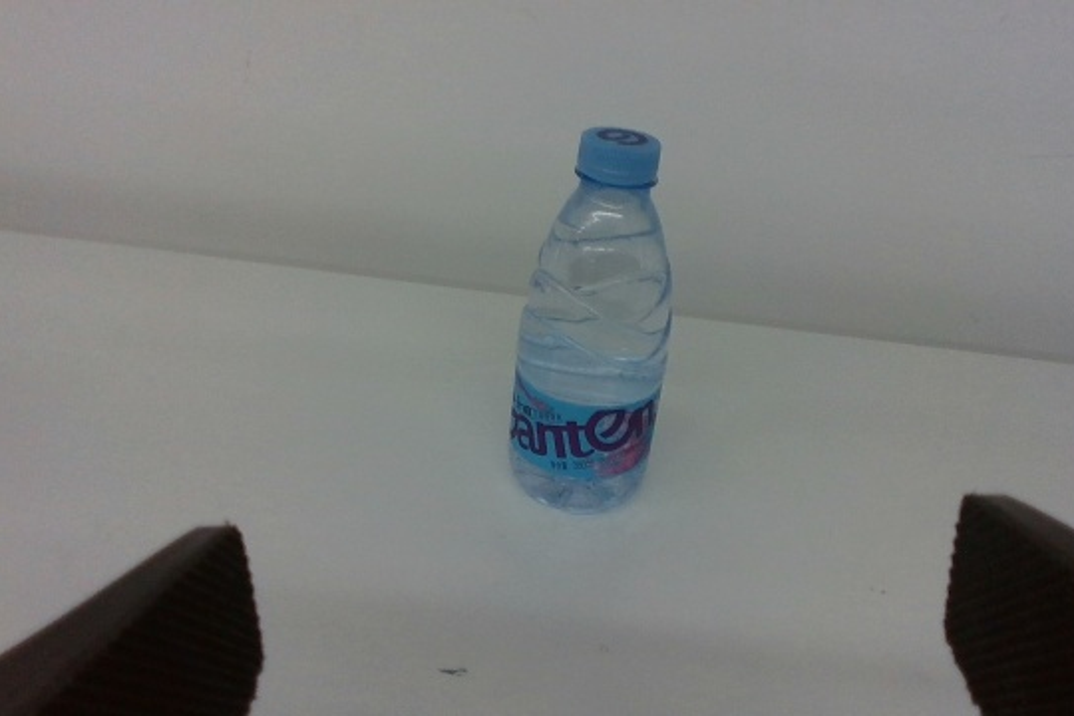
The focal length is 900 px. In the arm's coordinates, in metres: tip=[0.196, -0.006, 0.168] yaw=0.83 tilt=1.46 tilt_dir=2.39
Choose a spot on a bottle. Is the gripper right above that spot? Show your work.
Bottle: pixel (595, 327)
Spot straight below the gripper: below the picture
Gap right in the picture ≈ 0.012 m
Gap up in the picture ≈ 0.224 m
Picture right, in the arm's axes = (cos(yaw), sin(yaw)) = (cos(0.83), sin(0.83)) = (0.675, 0.738)
Picture up, in the arm's axes = (-sin(yaw), cos(yaw)) = (-0.738, 0.675)
Move = gap right × picture right + gap up × picture up = 0.012 × (0.675, 0.738) + 0.224 × (-0.738, 0.675) = (-0.157, 0.160) m
New position = tip + move = (0.196, -0.006) + (-0.157, 0.160) = (0.039, 0.154) m
Length of the move = √((-0.157)² + 0.160²) = 0.224 m
Lined up (within 0.02 m)? 0.224 ≥ 0.02, so no
